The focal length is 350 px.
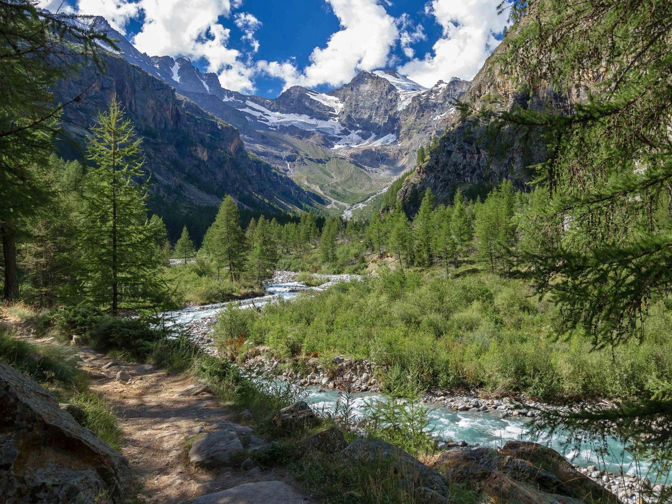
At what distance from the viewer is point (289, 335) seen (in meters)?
16.3

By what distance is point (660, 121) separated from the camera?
3.33 metres

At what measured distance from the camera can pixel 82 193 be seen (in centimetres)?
1224

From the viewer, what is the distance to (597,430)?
3.11 metres

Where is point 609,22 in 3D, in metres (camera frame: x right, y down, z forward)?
(2.78, -2.33, 3.47)

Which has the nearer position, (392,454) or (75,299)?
(392,454)

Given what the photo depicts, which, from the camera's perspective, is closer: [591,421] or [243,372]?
[591,421]

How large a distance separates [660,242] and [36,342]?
37.6ft

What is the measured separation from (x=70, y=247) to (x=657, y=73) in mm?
26778

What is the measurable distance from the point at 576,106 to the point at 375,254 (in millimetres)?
65576

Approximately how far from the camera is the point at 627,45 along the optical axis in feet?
11.4

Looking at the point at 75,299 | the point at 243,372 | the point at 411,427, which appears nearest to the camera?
the point at 411,427

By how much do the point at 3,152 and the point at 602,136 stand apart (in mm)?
7120

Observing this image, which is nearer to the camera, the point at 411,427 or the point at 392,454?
the point at 392,454

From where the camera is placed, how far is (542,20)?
393cm

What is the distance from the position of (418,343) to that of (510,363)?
347 cm

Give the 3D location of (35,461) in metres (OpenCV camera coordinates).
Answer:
(-2.38, 1.67, 2.80)

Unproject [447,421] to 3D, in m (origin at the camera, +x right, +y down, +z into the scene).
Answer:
(3.29, 5.00, 10.16)

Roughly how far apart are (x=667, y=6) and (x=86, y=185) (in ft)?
47.0

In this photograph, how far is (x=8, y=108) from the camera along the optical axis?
4.80m

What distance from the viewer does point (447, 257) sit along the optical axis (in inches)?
1757

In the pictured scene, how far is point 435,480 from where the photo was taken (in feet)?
11.9

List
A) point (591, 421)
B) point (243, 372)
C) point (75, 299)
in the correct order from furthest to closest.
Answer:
1. point (75, 299)
2. point (243, 372)
3. point (591, 421)
